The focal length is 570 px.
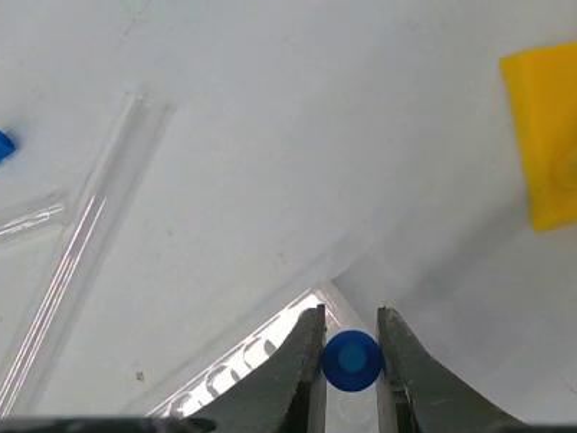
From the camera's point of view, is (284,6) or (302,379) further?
(284,6)

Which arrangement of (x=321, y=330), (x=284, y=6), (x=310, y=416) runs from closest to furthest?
(x=310, y=416)
(x=321, y=330)
(x=284, y=6)

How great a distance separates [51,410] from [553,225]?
0.24 m

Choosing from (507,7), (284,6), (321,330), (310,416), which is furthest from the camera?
(284,6)

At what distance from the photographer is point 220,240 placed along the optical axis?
263 mm

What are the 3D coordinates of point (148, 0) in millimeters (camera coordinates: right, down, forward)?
(-66, -102, 285)

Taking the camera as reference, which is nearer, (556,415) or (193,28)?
(556,415)

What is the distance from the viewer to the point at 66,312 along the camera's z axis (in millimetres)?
274

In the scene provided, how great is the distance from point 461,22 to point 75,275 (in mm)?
213

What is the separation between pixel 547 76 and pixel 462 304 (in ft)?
0.34

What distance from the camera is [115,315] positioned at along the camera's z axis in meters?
0.27

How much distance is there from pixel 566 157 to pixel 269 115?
0.429 feet

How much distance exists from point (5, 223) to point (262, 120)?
13.4cm

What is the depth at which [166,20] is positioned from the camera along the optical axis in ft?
0.92

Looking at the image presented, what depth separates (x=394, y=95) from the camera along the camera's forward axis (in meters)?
0.26

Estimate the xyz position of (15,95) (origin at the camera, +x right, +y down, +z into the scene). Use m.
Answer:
(-0.131, -0.058, 0.293)

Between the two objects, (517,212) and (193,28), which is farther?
(193,28)

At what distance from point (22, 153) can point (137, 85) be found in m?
0.07

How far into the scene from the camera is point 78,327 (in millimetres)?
272

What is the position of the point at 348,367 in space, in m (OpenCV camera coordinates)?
(0.013, 0.032, 0.117)

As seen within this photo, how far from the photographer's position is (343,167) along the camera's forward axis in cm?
25.6

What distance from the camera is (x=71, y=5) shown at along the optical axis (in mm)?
292

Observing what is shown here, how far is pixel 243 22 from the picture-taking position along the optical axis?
274 millimetres
